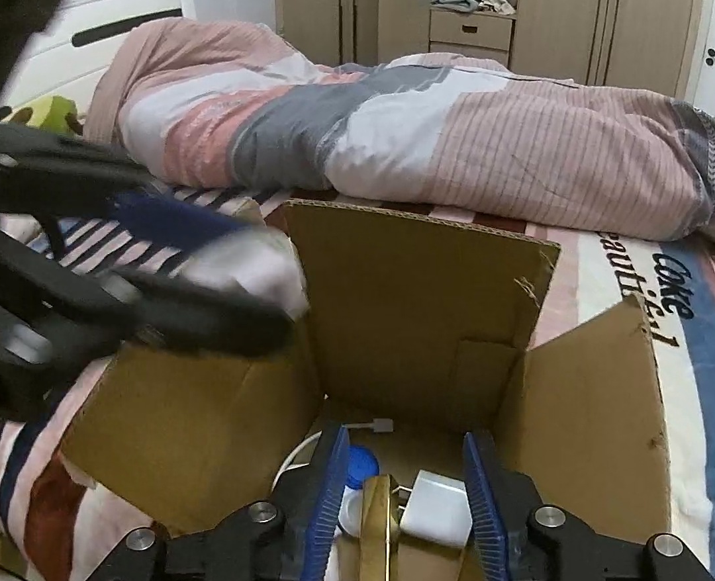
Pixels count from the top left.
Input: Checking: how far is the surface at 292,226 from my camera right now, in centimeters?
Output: 20 centimeters
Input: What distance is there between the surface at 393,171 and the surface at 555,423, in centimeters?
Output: 45 centimeters
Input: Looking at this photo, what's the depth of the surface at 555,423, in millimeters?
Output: 149 millimeters
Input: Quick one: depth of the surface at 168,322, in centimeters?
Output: 9 centimeters
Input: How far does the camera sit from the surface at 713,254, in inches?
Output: 19 inches
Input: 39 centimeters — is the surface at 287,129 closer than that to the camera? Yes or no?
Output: no
